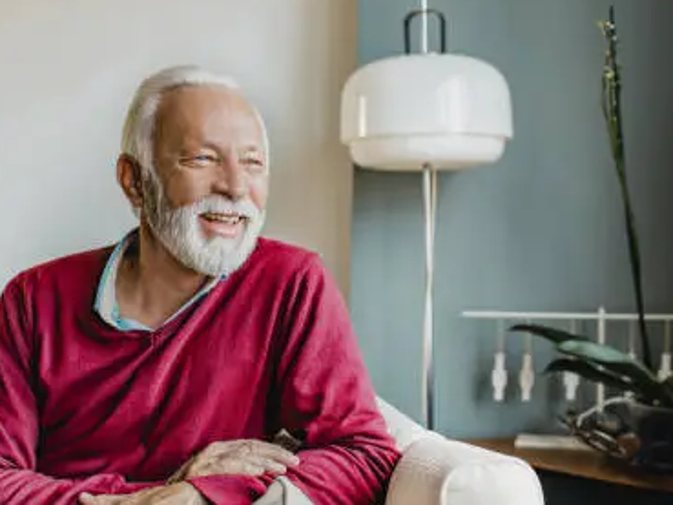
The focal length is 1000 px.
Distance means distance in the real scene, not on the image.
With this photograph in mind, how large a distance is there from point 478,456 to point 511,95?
1.23 meters

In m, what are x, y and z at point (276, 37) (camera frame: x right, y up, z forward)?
(-0.15, 0.54, 2.54)

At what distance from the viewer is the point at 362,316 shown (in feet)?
7.80

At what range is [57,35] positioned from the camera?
2.57m

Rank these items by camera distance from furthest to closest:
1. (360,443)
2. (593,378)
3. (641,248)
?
(641,248), (593,378), (360,443)

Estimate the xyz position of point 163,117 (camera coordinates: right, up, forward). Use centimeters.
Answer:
(-28, 21, 161)

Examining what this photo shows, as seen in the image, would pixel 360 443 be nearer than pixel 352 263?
Yes

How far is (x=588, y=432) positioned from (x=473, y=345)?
412 millimetres

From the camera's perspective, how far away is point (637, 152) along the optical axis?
89.5 inches

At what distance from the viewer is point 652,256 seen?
2.27 m

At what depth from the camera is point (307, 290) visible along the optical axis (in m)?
1.56

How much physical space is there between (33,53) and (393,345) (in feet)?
3.85

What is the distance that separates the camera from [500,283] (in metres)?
2.32

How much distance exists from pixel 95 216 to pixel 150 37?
47 centimetres

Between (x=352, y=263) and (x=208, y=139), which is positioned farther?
(x=352, y=263)

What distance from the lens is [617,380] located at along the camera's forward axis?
1887 mm

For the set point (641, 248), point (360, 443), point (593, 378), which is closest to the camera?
point (360, 443)

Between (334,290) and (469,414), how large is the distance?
0.87m

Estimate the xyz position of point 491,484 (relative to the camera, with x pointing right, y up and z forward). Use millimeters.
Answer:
(193, -288, 1227)

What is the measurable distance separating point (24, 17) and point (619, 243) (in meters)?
1.58

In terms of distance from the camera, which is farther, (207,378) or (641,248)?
(641,248)

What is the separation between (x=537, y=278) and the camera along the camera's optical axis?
2314mm

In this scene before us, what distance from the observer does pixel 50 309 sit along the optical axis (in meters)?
1.58
